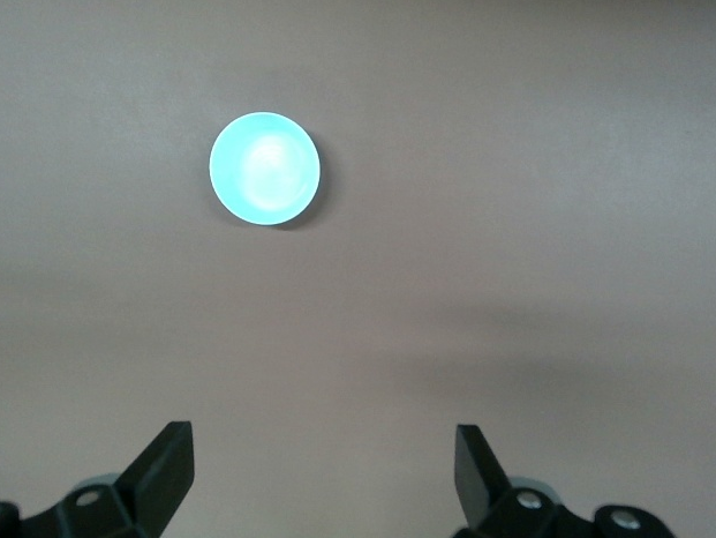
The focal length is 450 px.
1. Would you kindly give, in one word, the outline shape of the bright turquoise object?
Round
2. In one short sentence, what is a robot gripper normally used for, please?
It is normally used for grasping and moving objects.
3. distance from camera to the blue bowl near (264, 169) in mm?
522
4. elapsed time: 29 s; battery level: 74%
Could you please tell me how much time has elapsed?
29 seconds
5. Estimate depth: pixel (339, 304). (in mm)
554
6. How far apart are pixel (562, 215) and the blue bowl near (264, 169) in real space, point to point in mm?
361
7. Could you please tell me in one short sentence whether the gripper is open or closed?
The gripper is open.
8. Estimate the camera's range to pixel (187, 457). (in mm)
144
